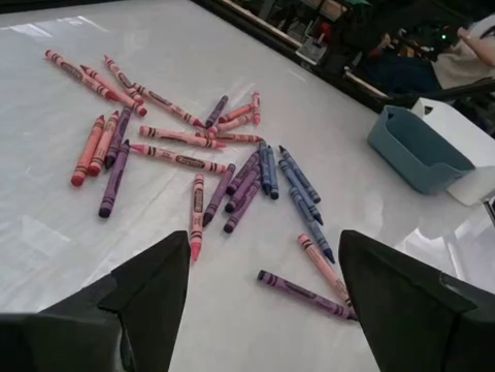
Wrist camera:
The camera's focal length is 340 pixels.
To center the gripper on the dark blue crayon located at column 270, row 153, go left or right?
My answer: right.
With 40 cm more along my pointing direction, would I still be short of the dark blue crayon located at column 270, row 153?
no
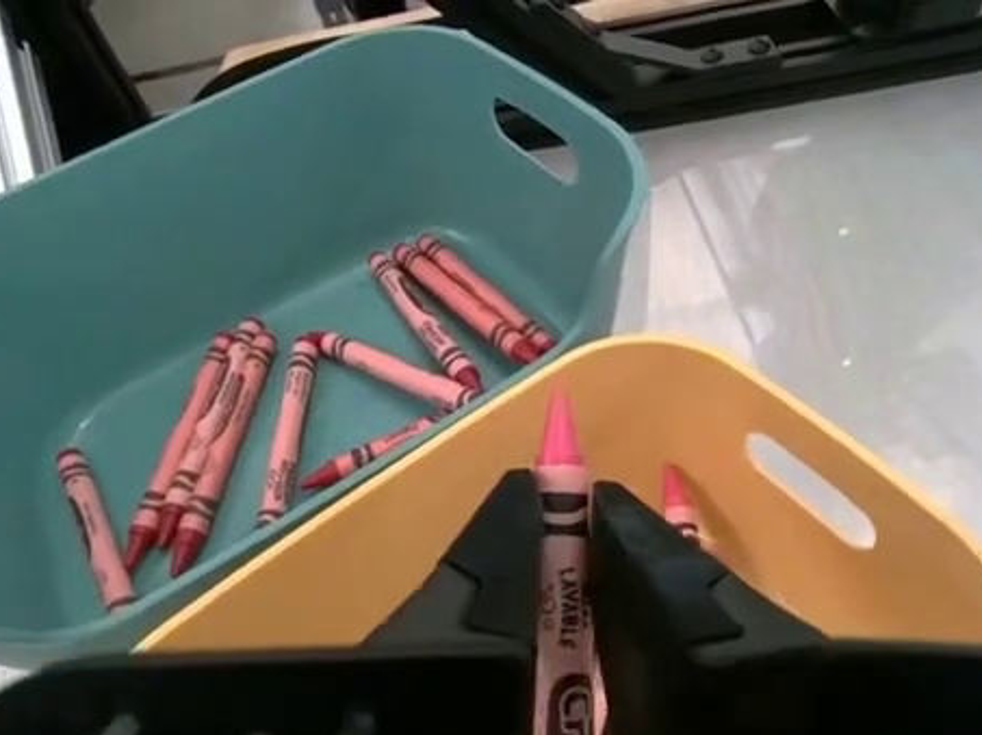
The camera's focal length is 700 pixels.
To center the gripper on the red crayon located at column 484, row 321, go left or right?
My answer: left.
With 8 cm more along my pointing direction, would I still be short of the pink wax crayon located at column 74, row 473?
yes
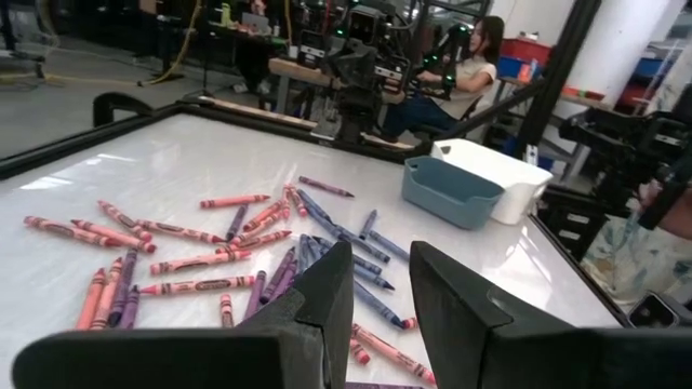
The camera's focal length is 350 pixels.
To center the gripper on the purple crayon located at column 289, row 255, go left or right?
My answer: left.
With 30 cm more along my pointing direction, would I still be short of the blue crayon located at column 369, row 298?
no
